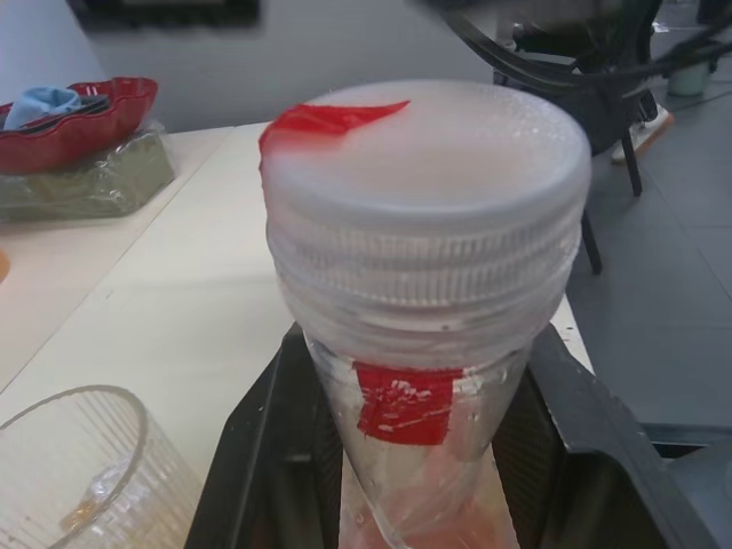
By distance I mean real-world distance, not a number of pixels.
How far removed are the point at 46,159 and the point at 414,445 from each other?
553 mm

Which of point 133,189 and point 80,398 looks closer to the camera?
point 80,398

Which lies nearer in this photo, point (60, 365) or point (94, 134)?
point (60, 365)

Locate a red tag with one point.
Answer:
(329, 119)

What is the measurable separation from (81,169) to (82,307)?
0.606ft

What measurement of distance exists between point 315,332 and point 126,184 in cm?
52.6

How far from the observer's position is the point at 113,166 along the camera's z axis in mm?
489

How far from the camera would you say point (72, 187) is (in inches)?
19.23

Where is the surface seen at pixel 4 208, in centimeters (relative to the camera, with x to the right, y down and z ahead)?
(-43.3, -7.4, 53.0)

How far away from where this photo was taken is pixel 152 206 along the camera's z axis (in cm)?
51.3

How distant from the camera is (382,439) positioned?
60mm

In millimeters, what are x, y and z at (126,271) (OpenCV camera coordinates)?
(-222, 1, 413)

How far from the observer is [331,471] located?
2.55 inches

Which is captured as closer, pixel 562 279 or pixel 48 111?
pixel 562 279

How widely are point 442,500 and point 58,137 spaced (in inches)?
20.86

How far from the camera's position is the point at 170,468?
16.4 centimetres

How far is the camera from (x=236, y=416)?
0.204 feet

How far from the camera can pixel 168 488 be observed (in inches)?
6.31
